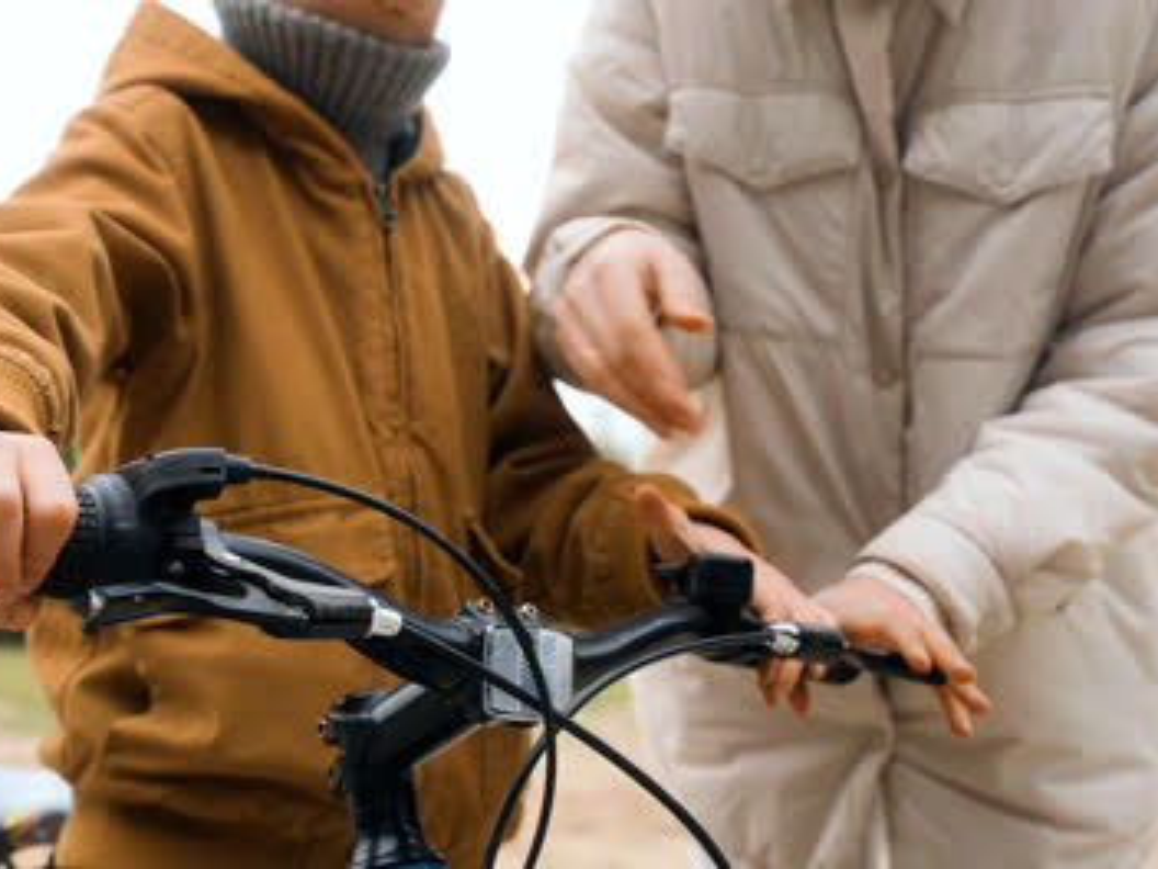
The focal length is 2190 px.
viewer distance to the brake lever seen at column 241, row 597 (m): 0.78
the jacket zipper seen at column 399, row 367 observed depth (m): 1.13
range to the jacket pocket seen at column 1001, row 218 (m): 1.29
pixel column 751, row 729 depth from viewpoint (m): 1.39
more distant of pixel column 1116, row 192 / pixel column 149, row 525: pixel column 1116, row 192
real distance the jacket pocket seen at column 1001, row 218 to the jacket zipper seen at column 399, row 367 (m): 0.40
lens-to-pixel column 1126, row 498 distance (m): 1.22
